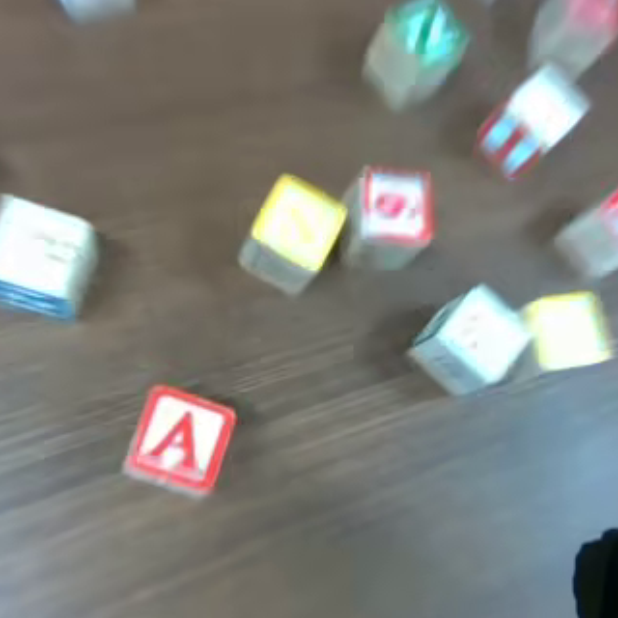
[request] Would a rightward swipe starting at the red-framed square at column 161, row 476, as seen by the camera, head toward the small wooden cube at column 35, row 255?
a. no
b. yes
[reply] a. no
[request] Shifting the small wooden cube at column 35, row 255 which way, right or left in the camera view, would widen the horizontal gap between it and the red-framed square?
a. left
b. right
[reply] a. left
